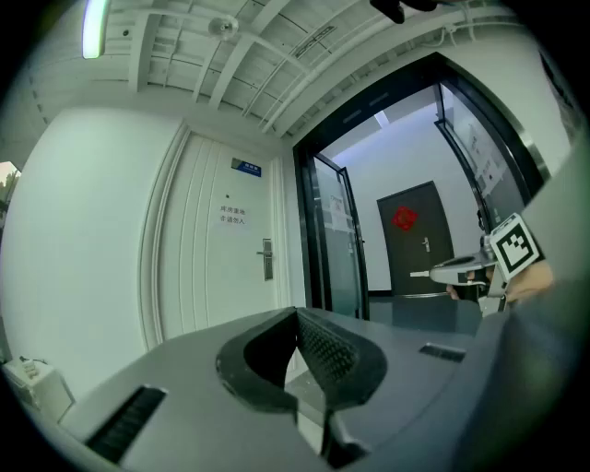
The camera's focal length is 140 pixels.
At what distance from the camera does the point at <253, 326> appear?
0.07 metres.
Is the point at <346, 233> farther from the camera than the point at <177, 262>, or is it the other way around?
The farther one is the point at <346, 233>.
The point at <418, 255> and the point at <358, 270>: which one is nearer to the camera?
The point at <358, 270> is in front.
